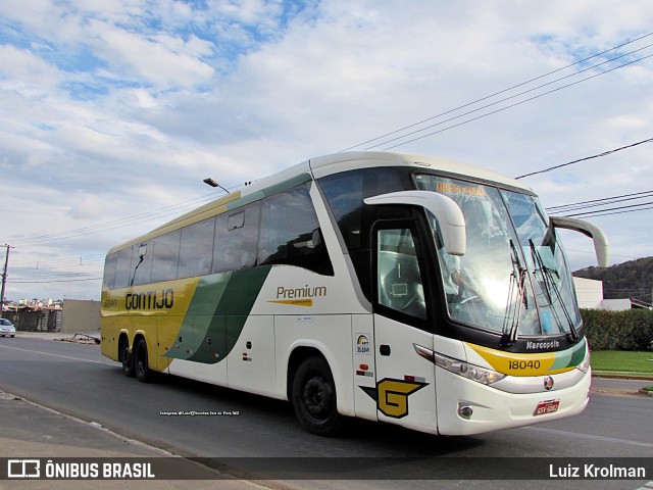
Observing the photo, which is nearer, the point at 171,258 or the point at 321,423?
the point at 321,423

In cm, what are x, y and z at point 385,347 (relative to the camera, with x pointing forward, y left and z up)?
(620, -66, -115)

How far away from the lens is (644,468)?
5.95 metres

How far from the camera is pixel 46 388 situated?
1200cm

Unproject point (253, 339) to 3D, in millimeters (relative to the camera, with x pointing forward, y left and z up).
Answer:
(8703, 1150, -1488)

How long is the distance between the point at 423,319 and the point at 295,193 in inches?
123

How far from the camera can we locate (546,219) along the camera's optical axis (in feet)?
23.5

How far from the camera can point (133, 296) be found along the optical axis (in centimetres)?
1430

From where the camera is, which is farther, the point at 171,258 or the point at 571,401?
the point at 171,258

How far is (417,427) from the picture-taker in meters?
5.76

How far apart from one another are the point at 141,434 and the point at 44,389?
5.64m

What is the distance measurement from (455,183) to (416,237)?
1.01 meters

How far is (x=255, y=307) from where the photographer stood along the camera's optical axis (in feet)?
28.6

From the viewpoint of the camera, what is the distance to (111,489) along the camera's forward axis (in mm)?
4773

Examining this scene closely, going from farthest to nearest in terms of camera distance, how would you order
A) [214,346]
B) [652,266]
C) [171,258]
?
1. [652,266]
2. [171,258]
3. [214,346]

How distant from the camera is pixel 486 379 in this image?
550 cm

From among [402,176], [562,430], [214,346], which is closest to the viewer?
[402,176]

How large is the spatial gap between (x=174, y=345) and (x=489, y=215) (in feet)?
25.5

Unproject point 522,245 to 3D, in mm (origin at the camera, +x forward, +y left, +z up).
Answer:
(6398, -2277, -6)

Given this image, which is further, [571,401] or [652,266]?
[652,266]

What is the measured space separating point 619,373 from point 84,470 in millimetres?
18275

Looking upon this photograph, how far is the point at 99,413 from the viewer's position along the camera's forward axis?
8.96 metres

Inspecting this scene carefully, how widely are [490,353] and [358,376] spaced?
1.66 m
